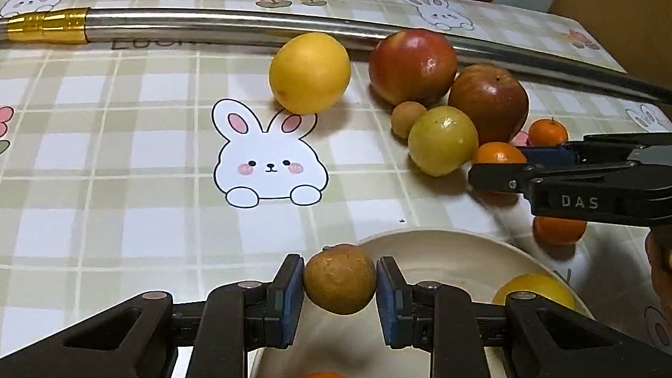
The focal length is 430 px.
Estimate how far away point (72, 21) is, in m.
0.293
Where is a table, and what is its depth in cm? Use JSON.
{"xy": [57, 177], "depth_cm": 22.4}
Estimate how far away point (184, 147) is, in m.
0.265
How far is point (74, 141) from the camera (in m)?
0.245
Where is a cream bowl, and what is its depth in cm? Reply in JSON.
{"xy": [439, 252], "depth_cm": 22.9}
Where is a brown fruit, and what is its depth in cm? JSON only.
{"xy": [340, 278], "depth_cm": 14.1}
